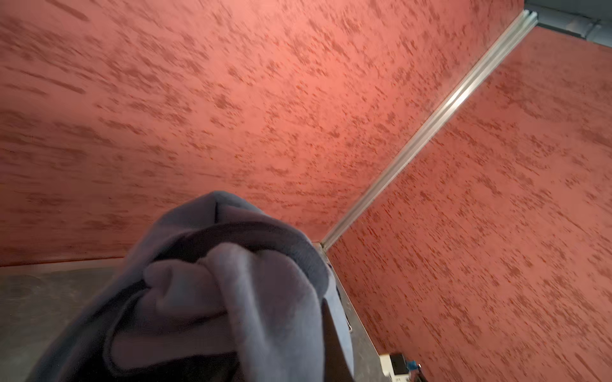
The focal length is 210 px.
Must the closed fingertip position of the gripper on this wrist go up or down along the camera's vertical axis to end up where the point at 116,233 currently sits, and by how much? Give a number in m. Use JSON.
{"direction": "down", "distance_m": 0.041}

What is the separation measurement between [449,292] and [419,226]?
19.9cm

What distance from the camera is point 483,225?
603 mm

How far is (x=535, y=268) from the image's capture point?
0.520 metres

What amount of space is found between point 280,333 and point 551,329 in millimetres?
763

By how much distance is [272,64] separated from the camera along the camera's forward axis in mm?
371

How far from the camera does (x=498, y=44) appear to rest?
1.953ft

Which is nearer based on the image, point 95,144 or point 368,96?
point 95,144

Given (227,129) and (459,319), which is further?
(459,319)

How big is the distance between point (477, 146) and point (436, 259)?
13.54 inches

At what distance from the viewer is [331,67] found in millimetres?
423

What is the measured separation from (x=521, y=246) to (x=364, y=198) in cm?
46.3

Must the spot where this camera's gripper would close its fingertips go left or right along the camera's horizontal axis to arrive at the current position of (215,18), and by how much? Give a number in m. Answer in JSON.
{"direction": "left", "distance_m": 0.124}

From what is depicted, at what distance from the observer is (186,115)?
0.364 m

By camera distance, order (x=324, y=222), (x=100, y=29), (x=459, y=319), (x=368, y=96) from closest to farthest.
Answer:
(x=100, y=29) → (x=368, y=96) → (x=459, y=319) → (x=324, y=222)

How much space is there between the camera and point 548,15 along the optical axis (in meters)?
0.531

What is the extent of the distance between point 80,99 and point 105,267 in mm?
364

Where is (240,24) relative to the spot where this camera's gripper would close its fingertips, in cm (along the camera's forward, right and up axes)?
(22.1, -9.4, 27.8)

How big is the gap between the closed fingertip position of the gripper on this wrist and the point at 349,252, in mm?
883

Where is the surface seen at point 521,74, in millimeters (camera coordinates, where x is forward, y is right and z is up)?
(574, 587, 288)

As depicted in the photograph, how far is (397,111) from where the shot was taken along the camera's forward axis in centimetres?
60.6

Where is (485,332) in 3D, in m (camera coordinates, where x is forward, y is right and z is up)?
(0.576, 0.491, -0.364)

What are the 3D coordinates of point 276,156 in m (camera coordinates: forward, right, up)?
(0.515, -0.067, 0.074)

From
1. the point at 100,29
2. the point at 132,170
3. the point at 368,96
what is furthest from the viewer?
the point at 368,96

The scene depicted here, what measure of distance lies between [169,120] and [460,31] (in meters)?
0.660

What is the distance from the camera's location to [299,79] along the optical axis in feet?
1.345

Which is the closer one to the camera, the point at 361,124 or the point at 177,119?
the point at 177,119
